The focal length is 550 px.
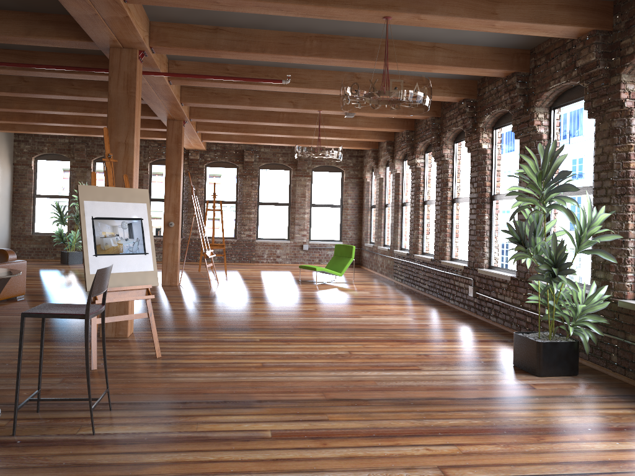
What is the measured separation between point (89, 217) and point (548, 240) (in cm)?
428

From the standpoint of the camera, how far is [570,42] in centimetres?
565

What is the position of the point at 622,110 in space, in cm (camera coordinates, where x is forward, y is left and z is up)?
(495, -275, 93)

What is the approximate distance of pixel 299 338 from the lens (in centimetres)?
604

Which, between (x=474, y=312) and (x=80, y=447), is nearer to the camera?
(x=80, y=447)

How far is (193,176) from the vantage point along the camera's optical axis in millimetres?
14973

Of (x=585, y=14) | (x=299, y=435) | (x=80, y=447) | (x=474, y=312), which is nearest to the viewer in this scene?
(x=80, y=447)

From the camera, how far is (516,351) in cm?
511

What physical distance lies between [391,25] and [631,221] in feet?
9.90

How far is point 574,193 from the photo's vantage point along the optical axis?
19.2 ft

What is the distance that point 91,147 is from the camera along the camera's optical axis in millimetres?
14601

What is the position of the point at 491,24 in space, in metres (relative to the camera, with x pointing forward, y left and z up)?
(4.95, -1.57, 1.70)

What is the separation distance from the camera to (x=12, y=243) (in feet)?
47.1

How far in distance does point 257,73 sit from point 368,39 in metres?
1.90

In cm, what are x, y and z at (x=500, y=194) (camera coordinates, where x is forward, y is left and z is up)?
(757, -253, 25)

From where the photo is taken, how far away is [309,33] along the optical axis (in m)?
6.11

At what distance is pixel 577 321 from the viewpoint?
4.98 meters

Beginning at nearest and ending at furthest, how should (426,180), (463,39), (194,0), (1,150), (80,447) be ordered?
(80,447) < (194,0) < (463,39) < (426,180) < (1,150)

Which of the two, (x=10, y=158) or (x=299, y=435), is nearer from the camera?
(x=299, y=435)

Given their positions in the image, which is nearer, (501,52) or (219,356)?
(219,356)

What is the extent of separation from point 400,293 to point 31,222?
10174mm

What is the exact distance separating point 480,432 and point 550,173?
2432 millimetres

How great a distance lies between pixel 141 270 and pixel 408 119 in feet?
23.1
